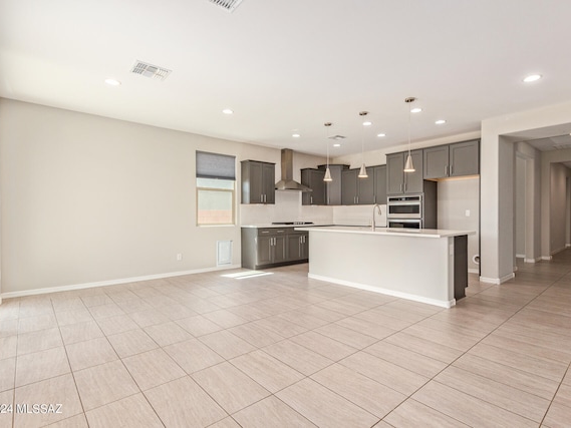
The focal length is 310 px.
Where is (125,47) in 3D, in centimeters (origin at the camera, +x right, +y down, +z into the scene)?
(-156, -163, 311)

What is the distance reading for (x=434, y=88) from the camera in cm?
394

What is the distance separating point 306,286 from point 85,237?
12.3 feet

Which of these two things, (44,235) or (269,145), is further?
(269,145)

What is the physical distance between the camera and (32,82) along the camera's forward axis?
4047 mm

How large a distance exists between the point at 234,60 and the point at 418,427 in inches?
138

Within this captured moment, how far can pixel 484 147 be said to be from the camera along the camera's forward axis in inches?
208

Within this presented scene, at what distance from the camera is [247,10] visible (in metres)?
2.50

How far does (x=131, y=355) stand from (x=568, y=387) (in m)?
3.43

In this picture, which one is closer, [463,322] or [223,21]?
[223,21]

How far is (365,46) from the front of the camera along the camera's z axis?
117 inches

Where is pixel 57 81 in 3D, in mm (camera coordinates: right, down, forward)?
(-2828, -1649, 3985)

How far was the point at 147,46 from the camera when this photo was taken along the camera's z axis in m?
3.08

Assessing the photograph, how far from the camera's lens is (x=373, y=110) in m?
4.86

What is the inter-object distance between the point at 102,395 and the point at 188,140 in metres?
5.07

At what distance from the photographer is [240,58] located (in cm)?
327

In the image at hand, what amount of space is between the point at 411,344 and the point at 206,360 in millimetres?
1878

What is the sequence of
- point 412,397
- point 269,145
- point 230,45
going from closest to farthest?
point 412,397 → point 230,45 → point 269,145

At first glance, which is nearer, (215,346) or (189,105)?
(215,346)

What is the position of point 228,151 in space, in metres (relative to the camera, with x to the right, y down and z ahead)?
(-1.27, -1.39, 7.01)

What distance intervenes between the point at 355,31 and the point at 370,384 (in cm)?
290

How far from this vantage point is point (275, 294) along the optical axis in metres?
4.76

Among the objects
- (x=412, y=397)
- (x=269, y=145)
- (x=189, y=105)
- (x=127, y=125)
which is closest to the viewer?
(x=412, y=397)
